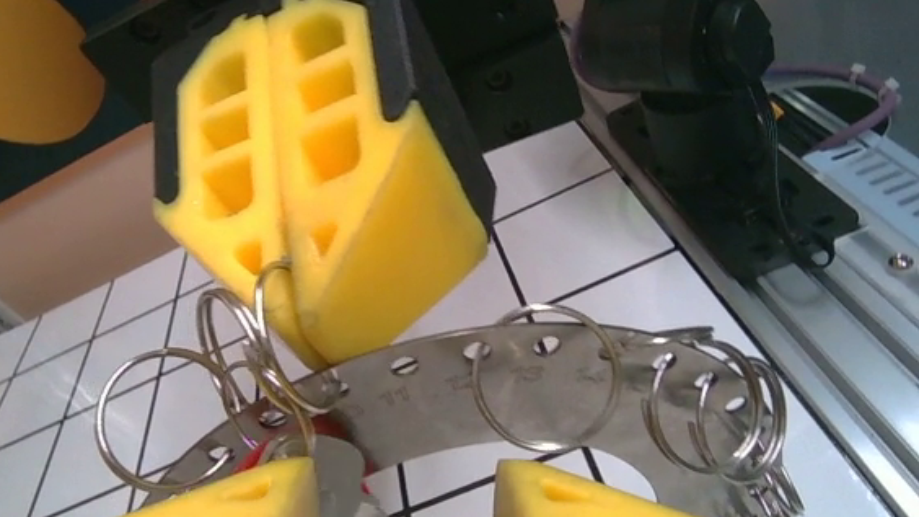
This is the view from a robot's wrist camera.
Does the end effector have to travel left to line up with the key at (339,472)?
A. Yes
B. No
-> A
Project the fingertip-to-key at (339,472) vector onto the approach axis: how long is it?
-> 0.008 m
